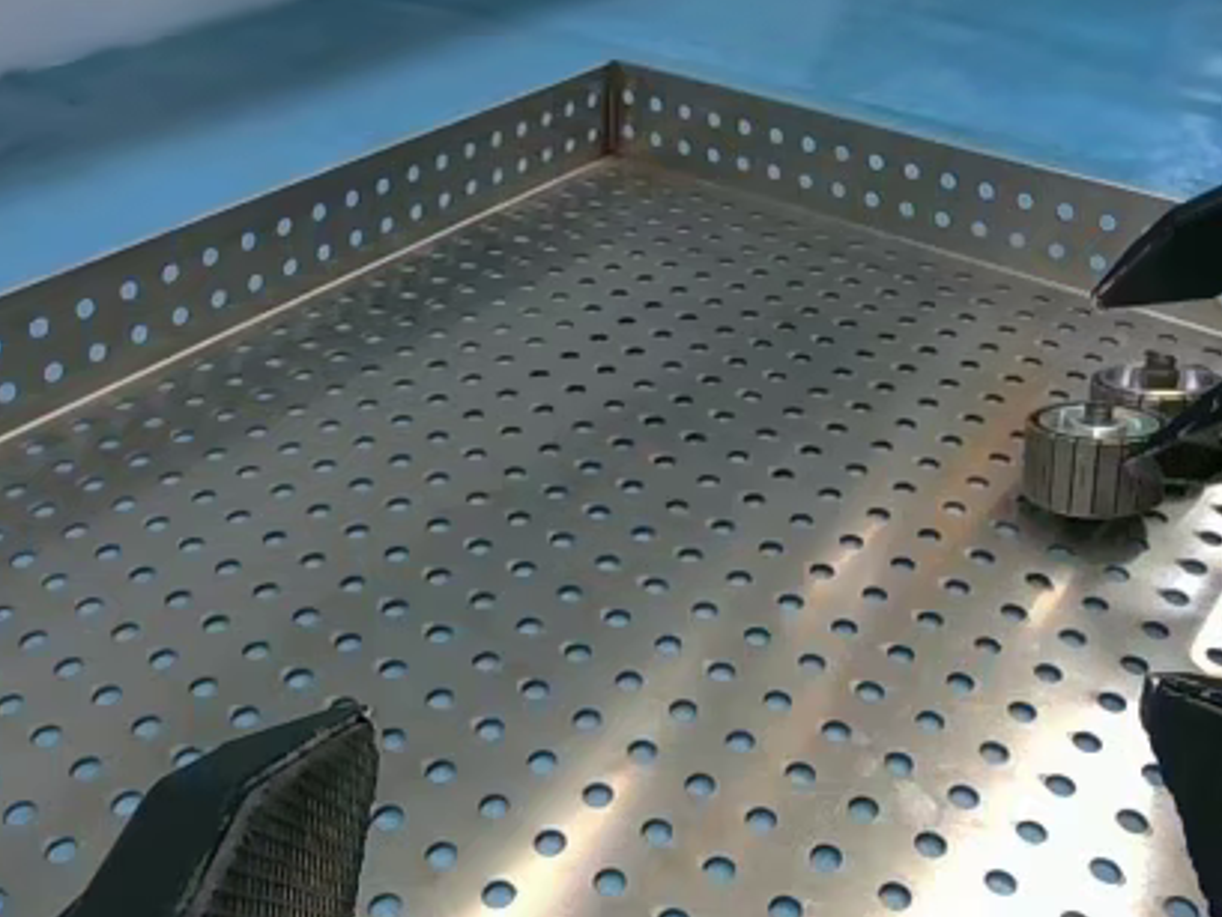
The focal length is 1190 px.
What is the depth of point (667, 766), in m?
0.256
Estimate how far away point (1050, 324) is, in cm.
40.8
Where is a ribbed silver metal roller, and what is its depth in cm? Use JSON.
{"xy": [1077, 473], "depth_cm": 31.2}
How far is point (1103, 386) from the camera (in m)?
0.322
